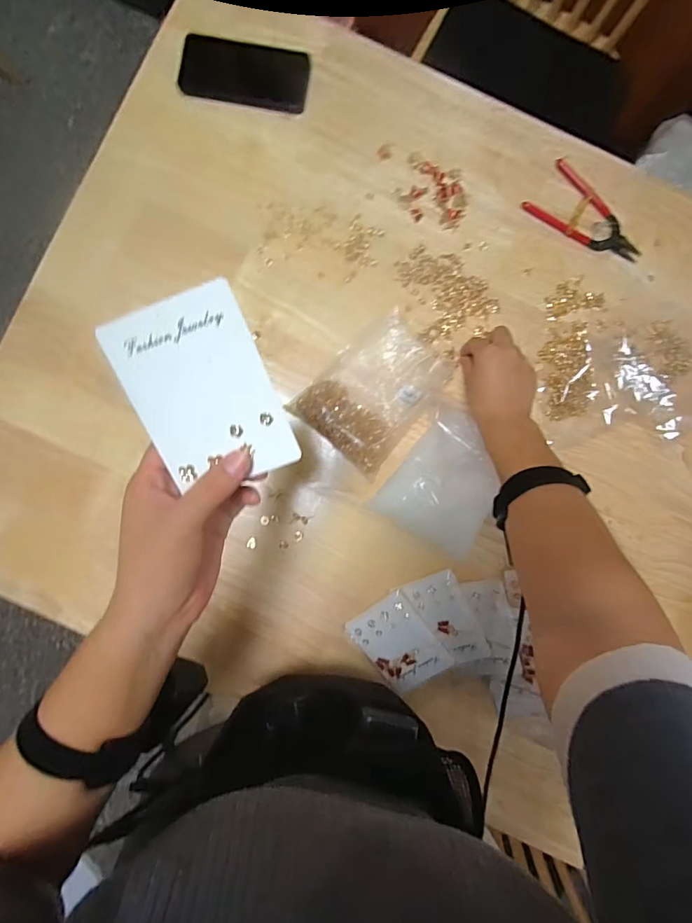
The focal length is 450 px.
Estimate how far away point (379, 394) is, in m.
0.521
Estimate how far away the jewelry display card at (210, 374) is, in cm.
25.8
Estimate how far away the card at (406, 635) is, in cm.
52.5
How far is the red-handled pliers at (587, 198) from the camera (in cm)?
55.7
